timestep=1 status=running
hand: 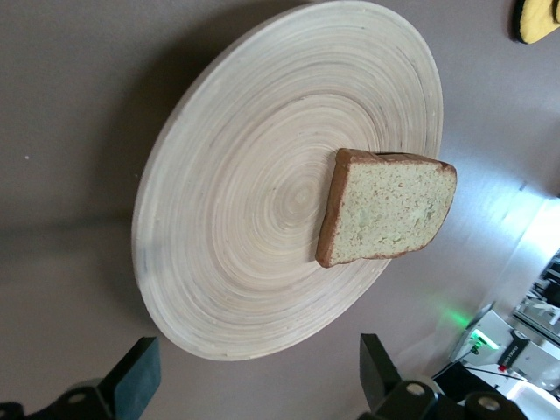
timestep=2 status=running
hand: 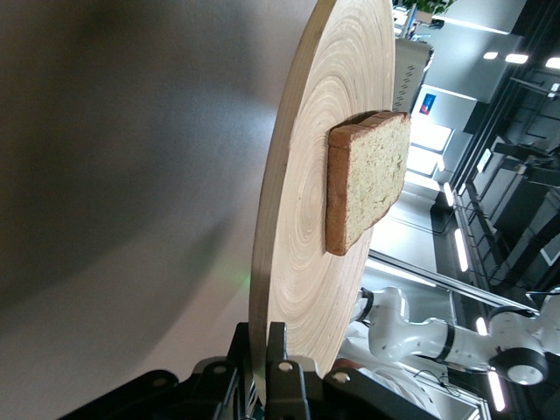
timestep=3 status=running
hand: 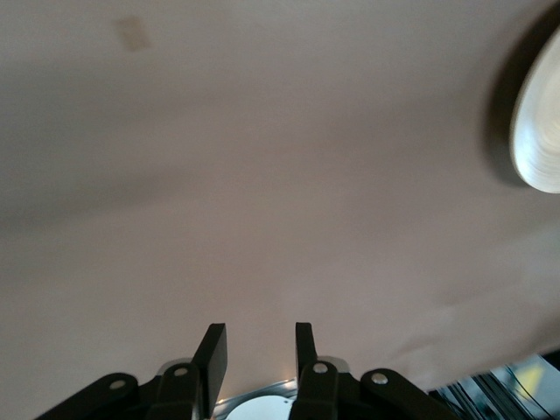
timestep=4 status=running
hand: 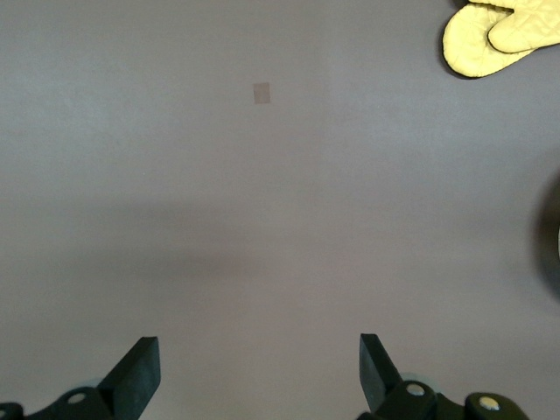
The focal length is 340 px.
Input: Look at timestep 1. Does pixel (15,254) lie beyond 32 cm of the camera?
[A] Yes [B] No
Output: B
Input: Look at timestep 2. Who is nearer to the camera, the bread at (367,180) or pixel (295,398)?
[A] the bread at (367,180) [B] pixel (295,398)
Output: B
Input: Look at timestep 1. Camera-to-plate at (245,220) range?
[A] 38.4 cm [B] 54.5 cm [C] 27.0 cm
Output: C
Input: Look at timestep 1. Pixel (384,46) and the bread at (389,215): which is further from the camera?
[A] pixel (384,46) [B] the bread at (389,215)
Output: B
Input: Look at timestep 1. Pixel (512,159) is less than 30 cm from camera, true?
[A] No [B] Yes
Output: A
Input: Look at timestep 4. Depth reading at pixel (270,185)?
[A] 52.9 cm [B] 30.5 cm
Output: A
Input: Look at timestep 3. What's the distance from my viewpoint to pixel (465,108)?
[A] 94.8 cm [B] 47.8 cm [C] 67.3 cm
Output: B
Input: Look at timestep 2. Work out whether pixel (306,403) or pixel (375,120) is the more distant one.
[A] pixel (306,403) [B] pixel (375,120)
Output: B
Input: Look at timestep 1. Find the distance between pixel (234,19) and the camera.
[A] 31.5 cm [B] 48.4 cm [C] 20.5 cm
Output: C
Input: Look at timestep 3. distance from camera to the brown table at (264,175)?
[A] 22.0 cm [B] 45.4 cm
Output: B
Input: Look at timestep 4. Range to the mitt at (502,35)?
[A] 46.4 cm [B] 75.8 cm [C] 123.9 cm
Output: A
